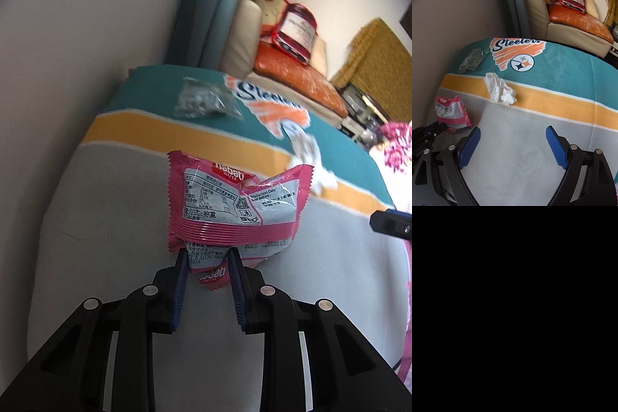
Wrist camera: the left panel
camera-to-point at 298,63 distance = 784 millimeters
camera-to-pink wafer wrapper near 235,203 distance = 121 millimeters
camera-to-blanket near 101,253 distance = 128 millimeters
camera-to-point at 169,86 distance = 234 millimeters
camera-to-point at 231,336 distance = 126 millimeters
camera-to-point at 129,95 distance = 211 millimeters
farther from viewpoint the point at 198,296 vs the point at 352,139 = the point at 352,139
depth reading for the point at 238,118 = 236 millimeters
